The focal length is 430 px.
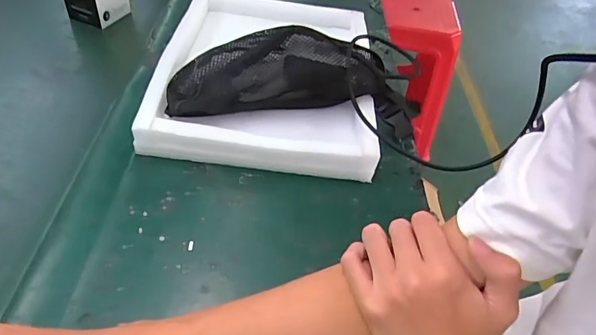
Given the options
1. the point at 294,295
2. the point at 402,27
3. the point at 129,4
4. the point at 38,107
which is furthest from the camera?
the point at 402,27

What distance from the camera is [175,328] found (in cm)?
33.4

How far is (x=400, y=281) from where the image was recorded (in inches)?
12.78

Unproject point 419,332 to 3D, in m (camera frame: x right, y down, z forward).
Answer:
(0.088, 0.120, 0.322)

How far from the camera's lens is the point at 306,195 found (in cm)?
51.4

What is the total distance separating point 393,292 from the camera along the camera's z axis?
1.061 ft

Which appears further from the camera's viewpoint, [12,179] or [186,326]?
[12,179]

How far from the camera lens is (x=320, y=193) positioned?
51.6 cm

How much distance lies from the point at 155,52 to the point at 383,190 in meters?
0.427

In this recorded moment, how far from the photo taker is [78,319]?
1.247 ft

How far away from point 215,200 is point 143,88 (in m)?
0.228

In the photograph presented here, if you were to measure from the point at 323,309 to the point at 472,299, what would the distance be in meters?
0.110

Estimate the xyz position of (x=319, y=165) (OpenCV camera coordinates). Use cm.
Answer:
(2.5, -0.2, 51.7)

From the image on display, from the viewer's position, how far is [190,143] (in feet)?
1.657

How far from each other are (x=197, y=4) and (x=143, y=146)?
34.7cm

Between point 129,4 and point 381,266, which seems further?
point 129,4

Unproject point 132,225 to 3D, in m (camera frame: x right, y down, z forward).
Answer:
(-0.174, 0.061, 0.453)

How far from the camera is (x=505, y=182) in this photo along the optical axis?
1.043ft

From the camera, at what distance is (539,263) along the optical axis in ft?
1.022

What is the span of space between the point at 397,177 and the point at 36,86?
1.695ft

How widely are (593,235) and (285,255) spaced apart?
0.865 ft

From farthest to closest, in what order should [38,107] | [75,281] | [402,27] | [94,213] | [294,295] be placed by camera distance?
[402,27], [38,107], [94,213], [75,281], [294,295]

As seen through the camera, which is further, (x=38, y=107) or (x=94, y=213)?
(x=38, y=107)
